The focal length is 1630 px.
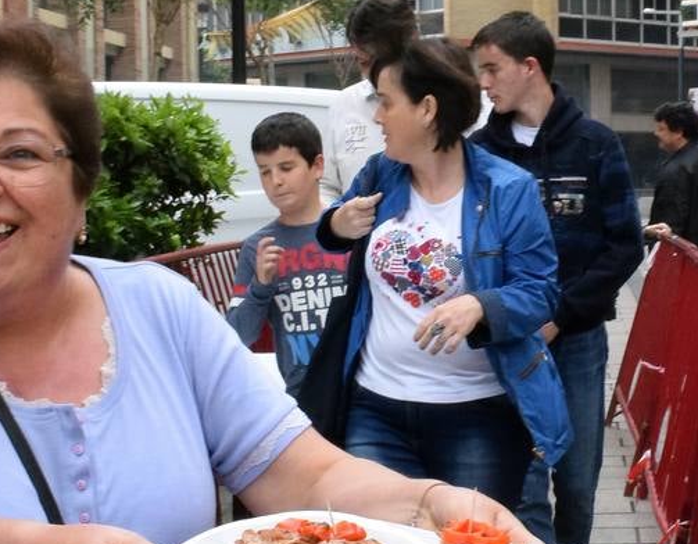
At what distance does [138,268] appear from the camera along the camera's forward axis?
2591mm

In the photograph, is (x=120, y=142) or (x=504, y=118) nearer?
(x=504, y=118)

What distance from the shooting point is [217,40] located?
5077 cm

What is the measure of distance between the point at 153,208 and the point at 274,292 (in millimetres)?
2987

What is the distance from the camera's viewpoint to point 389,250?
4.90 metres

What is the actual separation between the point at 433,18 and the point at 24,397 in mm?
53127

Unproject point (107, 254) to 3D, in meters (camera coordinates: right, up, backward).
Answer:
(-1.19, 0.09, -7.94)

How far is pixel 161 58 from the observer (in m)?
25.0

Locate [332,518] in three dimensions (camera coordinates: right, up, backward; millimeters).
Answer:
(-24, -351, -2330)

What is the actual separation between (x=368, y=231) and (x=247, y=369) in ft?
8.24

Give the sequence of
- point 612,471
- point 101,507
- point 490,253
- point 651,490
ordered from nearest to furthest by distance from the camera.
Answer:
point 101,507 → point 490,253 → point 651,490 → point 612,471

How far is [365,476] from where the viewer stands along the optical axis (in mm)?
2564

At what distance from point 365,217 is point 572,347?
1561 mm

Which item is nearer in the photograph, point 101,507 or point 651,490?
point 101,507

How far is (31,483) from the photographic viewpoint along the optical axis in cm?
215

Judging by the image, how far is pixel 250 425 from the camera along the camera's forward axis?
250cm

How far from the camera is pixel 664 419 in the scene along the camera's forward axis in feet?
27.5

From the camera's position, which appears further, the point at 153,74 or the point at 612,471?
the point at 153,74

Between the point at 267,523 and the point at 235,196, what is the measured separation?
23.0 feet

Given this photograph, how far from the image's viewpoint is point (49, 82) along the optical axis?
2.39 meters

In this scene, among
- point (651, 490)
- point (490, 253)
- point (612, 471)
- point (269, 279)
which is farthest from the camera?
point (612, 471)

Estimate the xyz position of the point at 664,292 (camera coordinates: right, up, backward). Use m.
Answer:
(1.85, -0.12, -9.86)

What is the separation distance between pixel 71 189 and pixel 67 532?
0.70 m
